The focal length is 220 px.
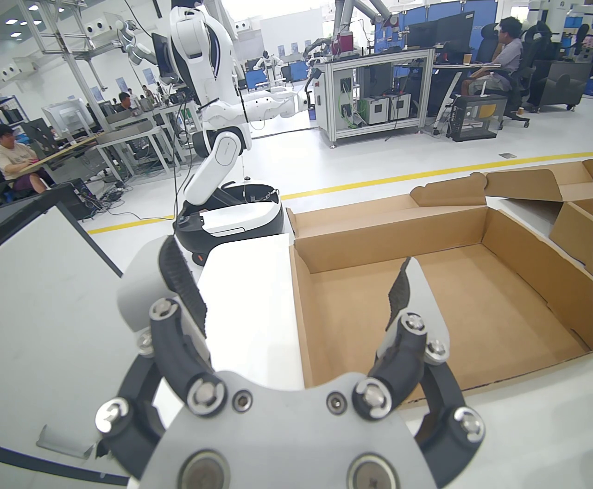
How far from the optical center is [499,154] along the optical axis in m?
2.06

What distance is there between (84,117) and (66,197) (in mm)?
1590

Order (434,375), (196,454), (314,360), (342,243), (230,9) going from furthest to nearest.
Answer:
(230,9)
(342,243)
(314,360)
(434,375)
(196,454)

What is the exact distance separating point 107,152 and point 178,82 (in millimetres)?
3109

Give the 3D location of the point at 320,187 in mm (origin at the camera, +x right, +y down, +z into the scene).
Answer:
(312, -578, 2140)

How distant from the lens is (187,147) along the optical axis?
11.676 feet

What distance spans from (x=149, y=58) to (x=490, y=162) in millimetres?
3778

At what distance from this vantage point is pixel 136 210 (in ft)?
8.27

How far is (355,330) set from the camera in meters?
0.28

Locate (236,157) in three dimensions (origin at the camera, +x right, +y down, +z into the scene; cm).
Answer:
(-29.7, -51.0, 124.5)

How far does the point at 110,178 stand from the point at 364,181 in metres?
4.04

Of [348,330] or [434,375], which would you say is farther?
[348,330]

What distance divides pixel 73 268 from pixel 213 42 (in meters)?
1.04

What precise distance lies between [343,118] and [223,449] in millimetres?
3299

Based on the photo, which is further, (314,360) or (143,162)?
(143,162)

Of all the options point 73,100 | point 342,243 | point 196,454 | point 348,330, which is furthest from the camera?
point 73,100

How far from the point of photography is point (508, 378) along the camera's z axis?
202 mm

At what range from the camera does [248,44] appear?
405.8 cm

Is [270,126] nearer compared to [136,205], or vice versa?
[136,205]

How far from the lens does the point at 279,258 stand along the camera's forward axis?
1.392 feet

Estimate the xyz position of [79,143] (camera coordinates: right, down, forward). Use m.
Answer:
(-2.818, -1.402, 2.790)

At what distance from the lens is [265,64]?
4.01m

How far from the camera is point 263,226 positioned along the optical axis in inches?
53.91
